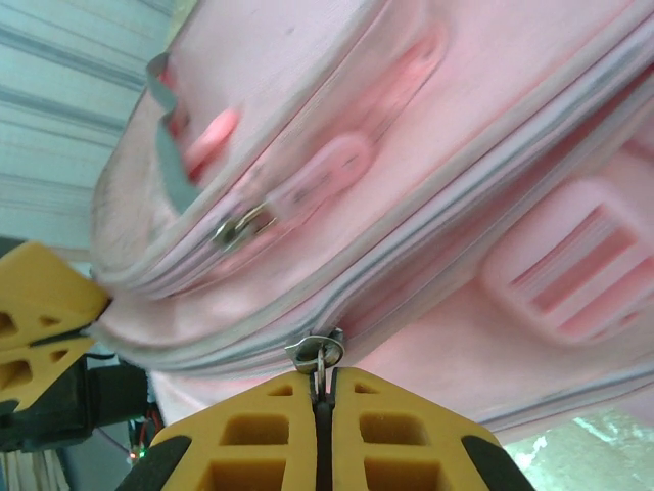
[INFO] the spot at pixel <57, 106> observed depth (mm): 546
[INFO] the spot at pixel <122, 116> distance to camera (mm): 600
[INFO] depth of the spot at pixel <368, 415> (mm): 71
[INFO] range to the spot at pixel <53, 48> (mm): 517
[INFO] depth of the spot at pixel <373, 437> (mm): 73
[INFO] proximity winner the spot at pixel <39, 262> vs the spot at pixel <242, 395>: spot at pixel <242, 395>
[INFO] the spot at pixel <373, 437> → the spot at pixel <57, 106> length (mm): 649
